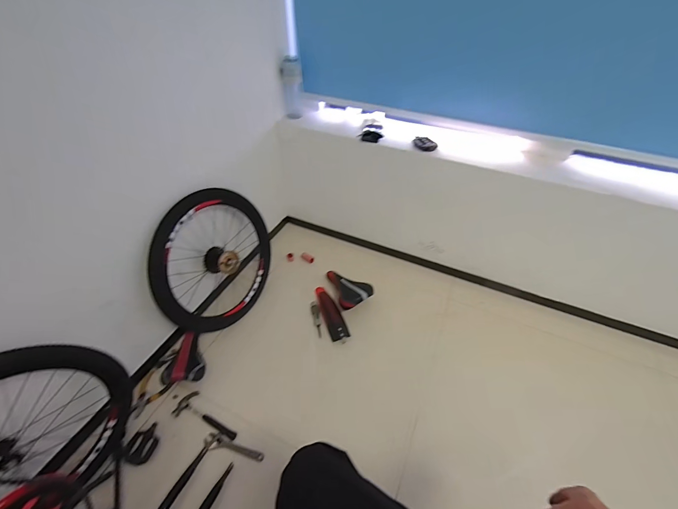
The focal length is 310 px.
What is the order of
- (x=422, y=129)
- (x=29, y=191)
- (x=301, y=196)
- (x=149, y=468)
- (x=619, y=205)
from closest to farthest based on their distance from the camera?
(x=29, y=191) → (x=149, y=468) → (x=619, y=205) → (x=422, y=129) → (x=301, y=196)

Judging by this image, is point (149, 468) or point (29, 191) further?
point (149, 468)

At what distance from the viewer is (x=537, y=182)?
1226mm

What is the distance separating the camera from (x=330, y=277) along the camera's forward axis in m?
1.378

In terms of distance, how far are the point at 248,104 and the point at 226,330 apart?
2.920 feet

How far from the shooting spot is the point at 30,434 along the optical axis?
2.420 ft

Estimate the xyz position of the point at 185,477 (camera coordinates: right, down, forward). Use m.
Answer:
(-0.437, 0.635, 0.894)

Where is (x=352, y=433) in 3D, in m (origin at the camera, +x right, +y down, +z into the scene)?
(0.043, 0.577, 1.010)

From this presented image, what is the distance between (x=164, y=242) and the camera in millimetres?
969

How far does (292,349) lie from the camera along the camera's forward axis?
1.202 metres

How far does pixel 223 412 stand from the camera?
3.377ft

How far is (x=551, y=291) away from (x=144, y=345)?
1.630 metres

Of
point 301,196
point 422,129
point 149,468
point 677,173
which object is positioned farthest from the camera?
point 301,196

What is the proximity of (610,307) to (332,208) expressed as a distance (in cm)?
133.6

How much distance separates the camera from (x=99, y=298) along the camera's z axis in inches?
33.62

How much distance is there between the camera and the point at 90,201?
77.2cm

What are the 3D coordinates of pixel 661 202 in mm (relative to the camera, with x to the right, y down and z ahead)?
(1107, -180, 1077)

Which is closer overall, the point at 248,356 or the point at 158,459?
the point at 158,459

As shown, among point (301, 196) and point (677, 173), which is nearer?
point (677, 173)

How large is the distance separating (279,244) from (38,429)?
3.311ft

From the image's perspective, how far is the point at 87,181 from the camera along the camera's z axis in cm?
76.2

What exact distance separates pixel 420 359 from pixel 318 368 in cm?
38.7

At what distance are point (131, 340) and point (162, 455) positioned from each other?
1.168 feet
